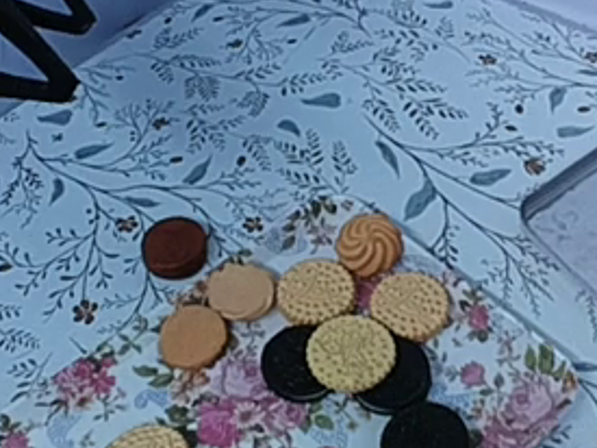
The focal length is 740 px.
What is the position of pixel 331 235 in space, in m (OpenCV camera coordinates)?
(0.021, 0.008, 0.482)

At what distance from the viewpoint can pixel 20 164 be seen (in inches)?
22.34

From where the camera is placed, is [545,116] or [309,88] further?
[309,88]

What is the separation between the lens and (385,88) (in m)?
0.580

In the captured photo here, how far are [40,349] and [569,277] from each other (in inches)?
13.20

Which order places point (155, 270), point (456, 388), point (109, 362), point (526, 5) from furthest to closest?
point (526, 5) → point (155, 270) → point (109, 362) → point (456, 388)

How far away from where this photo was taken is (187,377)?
42.3 centimetres

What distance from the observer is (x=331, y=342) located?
406 mm

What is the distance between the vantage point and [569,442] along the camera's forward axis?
37.3 cm

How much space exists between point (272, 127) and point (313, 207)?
0.339 feet

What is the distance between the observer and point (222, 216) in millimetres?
508

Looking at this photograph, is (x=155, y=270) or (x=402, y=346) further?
(x=155, y=270)

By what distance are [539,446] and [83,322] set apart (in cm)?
28.5

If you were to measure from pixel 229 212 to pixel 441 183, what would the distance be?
149 mm

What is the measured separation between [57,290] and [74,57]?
32.7 cm

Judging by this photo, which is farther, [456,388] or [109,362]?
[109,362]

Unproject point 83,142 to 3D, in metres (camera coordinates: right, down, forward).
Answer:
(-0.173, -0.063, 0.576)

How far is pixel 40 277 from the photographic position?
48.8 centimetres

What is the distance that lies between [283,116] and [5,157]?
231mm

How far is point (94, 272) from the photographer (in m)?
0.486

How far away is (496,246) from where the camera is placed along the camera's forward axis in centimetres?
46.7

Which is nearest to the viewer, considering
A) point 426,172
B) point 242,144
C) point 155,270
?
point 155,270

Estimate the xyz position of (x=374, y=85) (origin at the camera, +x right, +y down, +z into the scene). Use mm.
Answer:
(61, -110, 584)
